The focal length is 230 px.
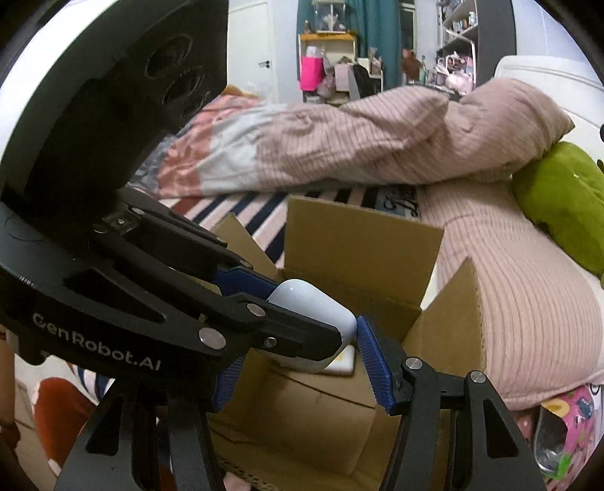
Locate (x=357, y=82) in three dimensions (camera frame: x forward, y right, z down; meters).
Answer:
(1.422, 0.453, -1.386)

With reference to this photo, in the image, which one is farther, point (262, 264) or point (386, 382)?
point (262, 264)

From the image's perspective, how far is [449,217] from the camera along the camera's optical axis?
35.7cm

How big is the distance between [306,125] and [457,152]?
1.063ft

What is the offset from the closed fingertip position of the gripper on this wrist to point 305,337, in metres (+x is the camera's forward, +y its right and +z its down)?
(-0.042, 0.001, -0.005)

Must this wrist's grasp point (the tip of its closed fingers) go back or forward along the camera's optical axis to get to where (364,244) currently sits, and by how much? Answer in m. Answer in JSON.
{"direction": "forward", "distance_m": 0.051}

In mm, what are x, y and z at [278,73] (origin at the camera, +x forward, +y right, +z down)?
(2307, -286, -2384)

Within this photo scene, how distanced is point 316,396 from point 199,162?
563mm

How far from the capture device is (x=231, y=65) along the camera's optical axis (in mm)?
2338

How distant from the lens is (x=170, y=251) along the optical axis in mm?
97

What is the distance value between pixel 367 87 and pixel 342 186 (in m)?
1.669

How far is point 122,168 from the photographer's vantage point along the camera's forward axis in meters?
0.069

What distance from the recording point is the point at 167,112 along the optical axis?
68 mm

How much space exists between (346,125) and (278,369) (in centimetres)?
44.5

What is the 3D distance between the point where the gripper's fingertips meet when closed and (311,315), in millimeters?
27

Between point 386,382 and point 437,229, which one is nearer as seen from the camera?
point 386,382

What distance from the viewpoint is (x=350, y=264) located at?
192 mm

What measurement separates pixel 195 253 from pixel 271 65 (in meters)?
3.303

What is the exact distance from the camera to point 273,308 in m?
0.080

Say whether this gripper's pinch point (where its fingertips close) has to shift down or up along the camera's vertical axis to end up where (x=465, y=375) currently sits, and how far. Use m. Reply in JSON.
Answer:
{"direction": "down", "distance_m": 0.021}

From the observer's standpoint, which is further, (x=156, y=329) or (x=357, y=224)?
(x=357, y=224)

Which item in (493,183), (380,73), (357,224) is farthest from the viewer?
(380,73)

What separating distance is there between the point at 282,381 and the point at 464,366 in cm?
20.0

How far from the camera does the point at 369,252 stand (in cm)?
18.1

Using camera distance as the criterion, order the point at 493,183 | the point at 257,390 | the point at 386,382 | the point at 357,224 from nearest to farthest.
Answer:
the point at 386,382
the point at 357,224
the point at 257,390
the point at 493,183

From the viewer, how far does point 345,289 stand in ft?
0.674

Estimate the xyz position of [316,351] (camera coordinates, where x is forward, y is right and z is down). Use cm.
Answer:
(9.6, 0.7, 4.1)
